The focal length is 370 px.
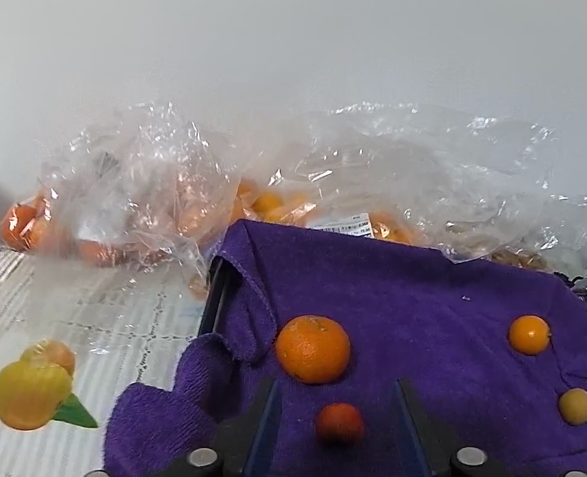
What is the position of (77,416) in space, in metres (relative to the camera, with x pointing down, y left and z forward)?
(0.086, 0.118, 0.151)

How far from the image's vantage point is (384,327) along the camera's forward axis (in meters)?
0.247

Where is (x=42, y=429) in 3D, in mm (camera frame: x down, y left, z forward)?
(90, 136, 138)

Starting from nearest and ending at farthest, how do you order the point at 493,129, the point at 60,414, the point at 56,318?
the point at 60,414 → the point at 56,318 → the point at 493,129

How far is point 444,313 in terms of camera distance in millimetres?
270

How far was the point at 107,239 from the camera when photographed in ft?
0.823

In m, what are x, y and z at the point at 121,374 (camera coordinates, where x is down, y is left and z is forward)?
(0.073, 0.100, 0.182)

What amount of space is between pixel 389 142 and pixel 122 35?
0.968 ft

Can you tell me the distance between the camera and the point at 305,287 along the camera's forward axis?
27.5 centimetres

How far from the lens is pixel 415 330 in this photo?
0.813 ft

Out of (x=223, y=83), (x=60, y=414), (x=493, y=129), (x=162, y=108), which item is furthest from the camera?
(x=223, y=83)

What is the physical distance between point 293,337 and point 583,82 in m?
0.487

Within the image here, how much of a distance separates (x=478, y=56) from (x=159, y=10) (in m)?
0.335

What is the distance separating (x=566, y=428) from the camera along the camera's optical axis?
0.168m

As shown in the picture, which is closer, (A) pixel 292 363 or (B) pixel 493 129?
(A) pixel 292 363

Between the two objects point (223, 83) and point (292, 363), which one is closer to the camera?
point (292, 363)

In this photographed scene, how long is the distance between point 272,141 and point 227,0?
15.7 centimetres

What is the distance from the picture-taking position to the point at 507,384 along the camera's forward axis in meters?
0.203

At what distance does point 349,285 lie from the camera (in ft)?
0.934

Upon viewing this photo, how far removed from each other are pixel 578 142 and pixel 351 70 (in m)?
0.329

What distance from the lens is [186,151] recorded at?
0.933ft

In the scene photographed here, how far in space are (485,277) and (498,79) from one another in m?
0.235
